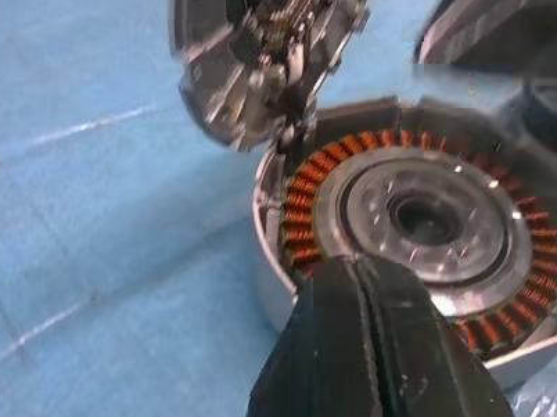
- Tell me whether the housing seen at (430, 233) is closer to the camera than the point at (222, 183).
- Yes.
- What's the distance from my viewpoint to the point at (216, 121)?
- 124 millimetres.
- Taking depth into account, what's the distance between the housing seen at (430, 233) and the point at (216, 121)?
- 66 millimetres.
- What's the camera depth reading for the point at (207, 225)?
- 176 millimetres.
- Out of the point at (222, 28) and the point at (143, 197), which one is the farther away?
- The point at (143, 197).
